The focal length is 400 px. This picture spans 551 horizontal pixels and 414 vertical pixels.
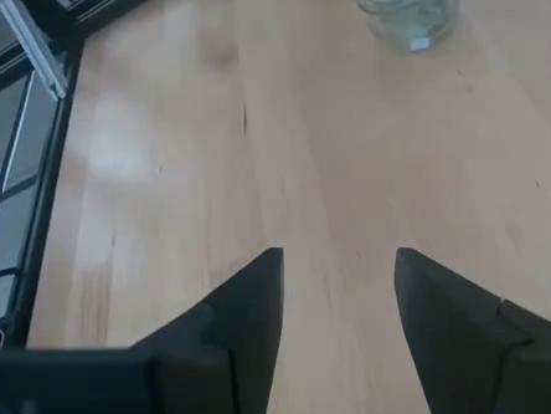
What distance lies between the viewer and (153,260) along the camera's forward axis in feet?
1.006

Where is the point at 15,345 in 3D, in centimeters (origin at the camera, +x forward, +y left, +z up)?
(32.9, 20.4, -10.9)

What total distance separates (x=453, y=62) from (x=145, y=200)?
25.9 cm

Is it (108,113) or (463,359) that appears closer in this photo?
(463,359)

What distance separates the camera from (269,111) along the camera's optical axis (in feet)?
1.047

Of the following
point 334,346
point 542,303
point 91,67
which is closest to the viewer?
point 542,303

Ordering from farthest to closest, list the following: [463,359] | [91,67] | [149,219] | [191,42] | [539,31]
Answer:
1. [91,67]
2. [191,42]
3. [149,219]
4. [539,31]
5. [463,359]

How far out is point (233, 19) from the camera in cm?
40.4

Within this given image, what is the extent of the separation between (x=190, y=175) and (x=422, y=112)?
0.605ft

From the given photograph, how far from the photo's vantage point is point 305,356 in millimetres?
218

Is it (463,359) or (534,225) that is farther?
(534,225)

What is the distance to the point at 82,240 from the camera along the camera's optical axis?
357 mm

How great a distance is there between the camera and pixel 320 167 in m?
0.271

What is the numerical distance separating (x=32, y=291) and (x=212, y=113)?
21.8 cm

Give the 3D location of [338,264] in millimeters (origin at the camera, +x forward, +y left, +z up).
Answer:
(233, -37, -33)

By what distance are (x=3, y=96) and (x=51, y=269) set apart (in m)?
0.382

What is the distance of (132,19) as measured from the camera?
0.509 m

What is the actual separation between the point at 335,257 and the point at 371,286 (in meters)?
0.028

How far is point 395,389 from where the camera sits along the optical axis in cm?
19.0

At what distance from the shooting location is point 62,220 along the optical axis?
38.5 centimetres

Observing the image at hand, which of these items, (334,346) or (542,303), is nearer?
(542,303)

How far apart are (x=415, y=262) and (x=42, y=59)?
1.780 ft

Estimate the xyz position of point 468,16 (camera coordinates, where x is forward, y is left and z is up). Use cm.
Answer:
(26.8, -13.6, 13.4)
